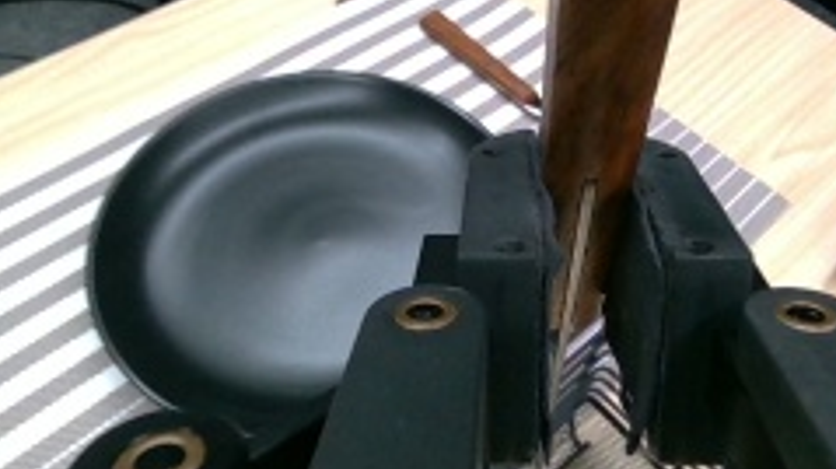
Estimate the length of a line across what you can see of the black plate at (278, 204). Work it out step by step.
Actual size ≈ 19.7 cm
Edges: (147, 386), (384, 78)
Size in pixels = √((384 - 147)² + (386 - 78)²) = 389 px
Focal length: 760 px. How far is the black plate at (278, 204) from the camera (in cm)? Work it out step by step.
Depth = focal length · actual size / size in pixels = 760 · 19.7 / 389 = 38.5 cm
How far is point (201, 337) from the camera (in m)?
0.345
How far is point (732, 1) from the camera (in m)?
0.551
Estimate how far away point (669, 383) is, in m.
0.081
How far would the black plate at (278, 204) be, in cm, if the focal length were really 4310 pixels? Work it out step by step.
Depth = focal length · actual size / size in pixels = 4310 · 19.7 / 389 = 218.3 cm
